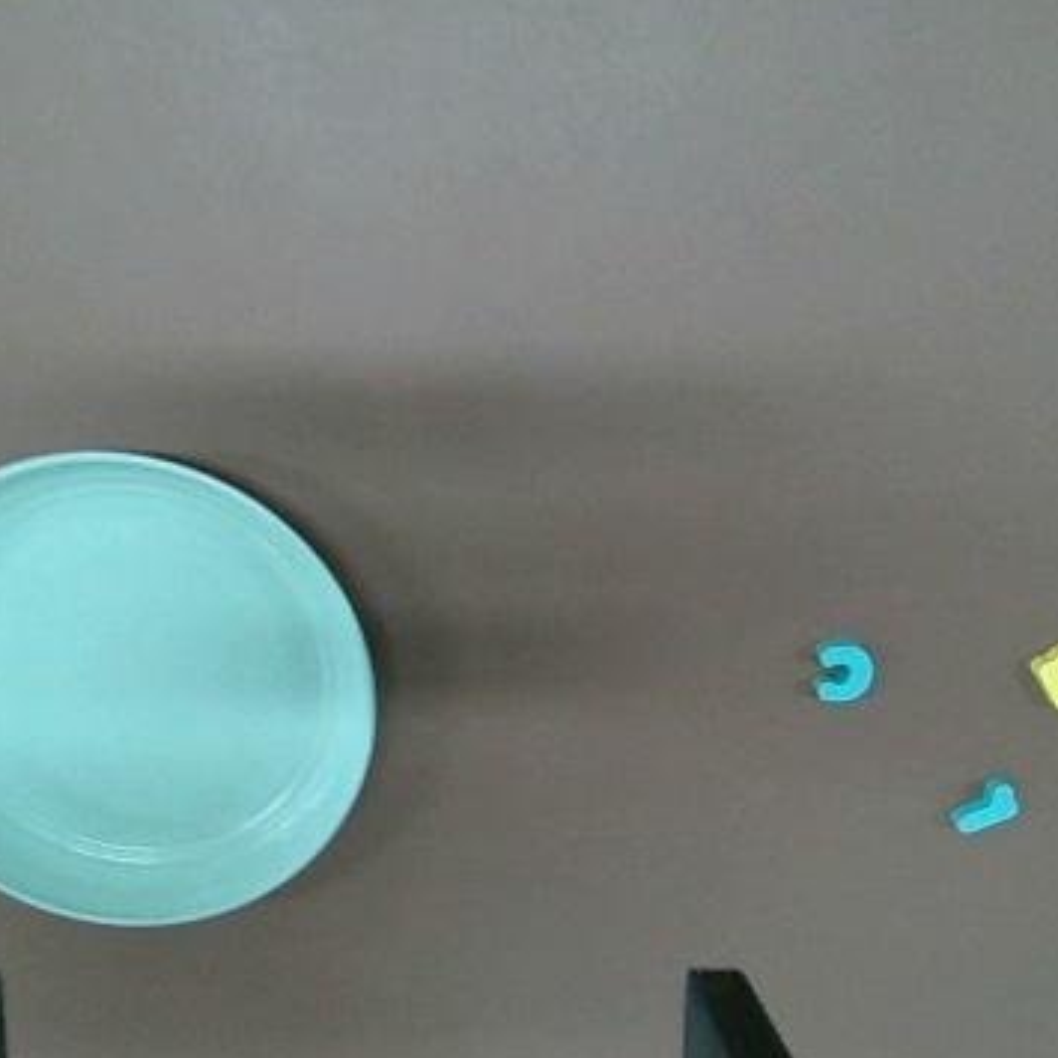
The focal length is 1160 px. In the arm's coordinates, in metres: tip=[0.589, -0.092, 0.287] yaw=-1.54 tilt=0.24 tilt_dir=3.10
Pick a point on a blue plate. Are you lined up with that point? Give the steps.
Blue plate: at (117, 666)
Going straight down, the gripper lands at: (404, 476)
Gap right in the image ≈ -0.116 m
Gap up in the image ≈ -0.074 m
Image right, in the arm's axes = (cos(yaw), sin(yaw)) = (cos(-1.54), sin(-1.54)) = (0.031, -1.000)
Image up, in the arm's axes = (-sin(yaw), cos(yaw)) = (1.000, 0.031)
Move = gap right × image right + gap up × image up = -0.116 × (0.031, -1.000) + (-0.074) × (1.000, 0.031) = (-0.078, 0.114) m
Goal = tip + move = (0.589, -0.092) + (-0.078, 0.114) = (0.511, 0.022) m
Distance to move = √((-0.078)² + 0.114²) = 0.138 m
Lined up (within 0.02 m)? 0.138 ≥ 0.02, so no
